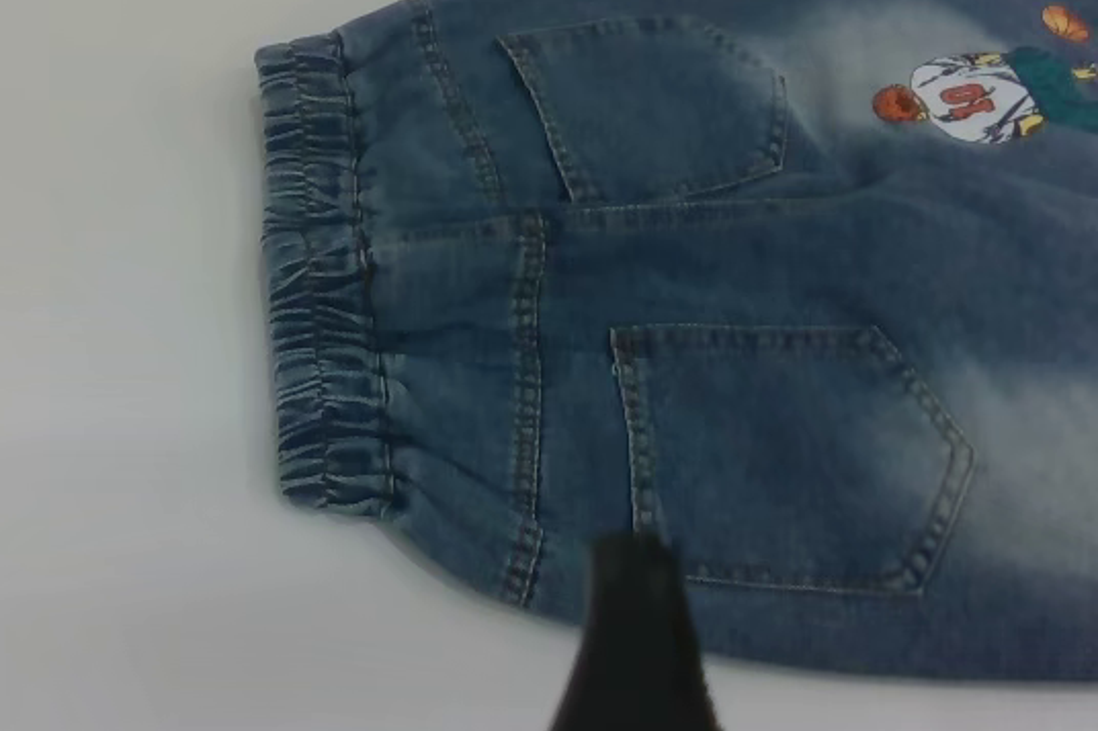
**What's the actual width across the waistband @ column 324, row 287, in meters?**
0.041 meters

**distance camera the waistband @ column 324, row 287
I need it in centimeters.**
52.2 centimeters

